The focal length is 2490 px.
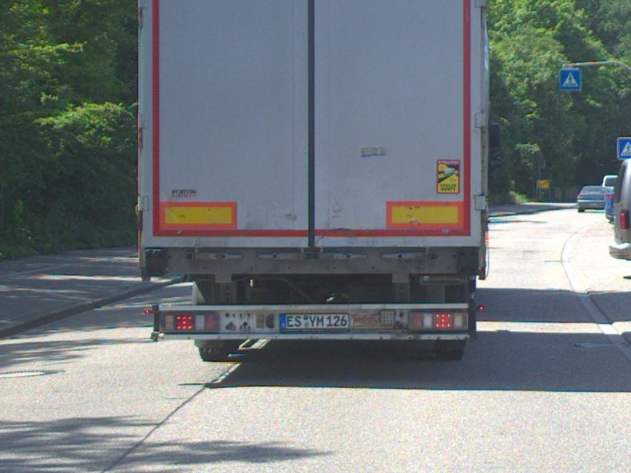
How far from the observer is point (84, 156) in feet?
173

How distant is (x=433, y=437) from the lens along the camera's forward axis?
13996 mm

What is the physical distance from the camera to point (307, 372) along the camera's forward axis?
1828 centimetres

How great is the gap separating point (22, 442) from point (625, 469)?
3776 mm

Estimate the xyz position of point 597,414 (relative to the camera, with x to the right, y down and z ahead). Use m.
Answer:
(1.75, 1.10, 15.36)

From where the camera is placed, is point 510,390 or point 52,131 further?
point 52,131

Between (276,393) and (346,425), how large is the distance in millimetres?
2472

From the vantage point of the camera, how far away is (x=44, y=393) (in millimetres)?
17734

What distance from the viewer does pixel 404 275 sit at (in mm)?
19398

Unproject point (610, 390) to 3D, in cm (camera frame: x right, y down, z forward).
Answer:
(204, 106, 1714)

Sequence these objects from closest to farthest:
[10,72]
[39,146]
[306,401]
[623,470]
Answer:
[623,470], [306,401], [10,72], [39,146]

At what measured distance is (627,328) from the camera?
964 inches

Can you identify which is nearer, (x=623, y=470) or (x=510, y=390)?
(x=623, y=470)

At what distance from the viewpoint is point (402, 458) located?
514 inches

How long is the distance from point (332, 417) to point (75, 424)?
1.57 m

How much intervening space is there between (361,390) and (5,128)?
31.6m

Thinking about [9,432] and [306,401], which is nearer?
[9,432]

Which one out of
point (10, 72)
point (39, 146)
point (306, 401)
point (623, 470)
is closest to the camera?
point (623, 470)

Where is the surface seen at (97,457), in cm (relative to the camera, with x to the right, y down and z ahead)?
(-117, 118, 1346)

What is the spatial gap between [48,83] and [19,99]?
3.49 m

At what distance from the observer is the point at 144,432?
1470 cm

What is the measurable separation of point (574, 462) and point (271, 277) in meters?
8.37

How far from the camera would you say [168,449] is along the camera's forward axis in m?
13.7
